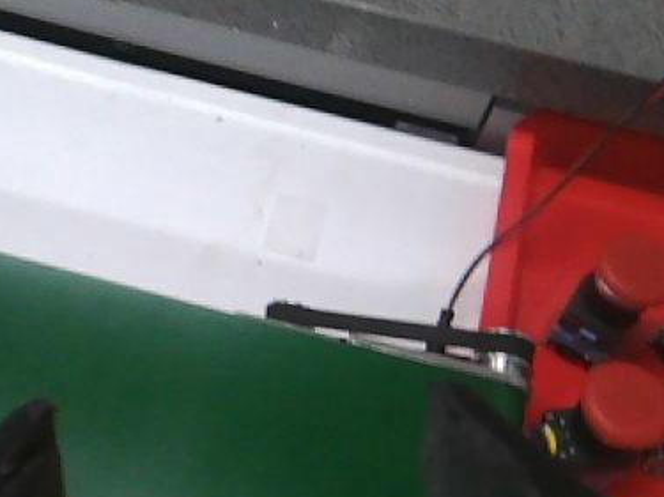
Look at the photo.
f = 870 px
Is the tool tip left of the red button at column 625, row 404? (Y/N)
Y
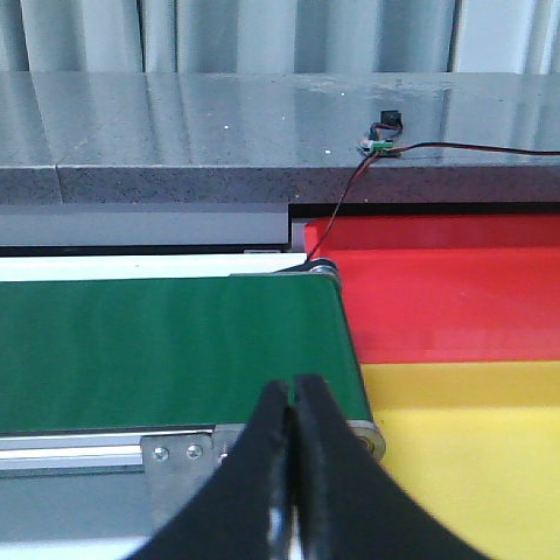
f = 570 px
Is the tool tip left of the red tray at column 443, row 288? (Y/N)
Y
